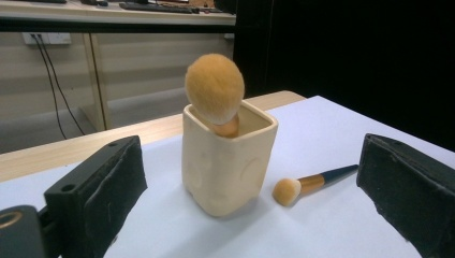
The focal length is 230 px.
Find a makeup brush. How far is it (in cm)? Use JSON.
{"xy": [214, 77], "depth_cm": 15.7}
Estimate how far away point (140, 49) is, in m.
1.350
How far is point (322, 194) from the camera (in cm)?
31.8
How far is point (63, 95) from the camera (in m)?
1.208
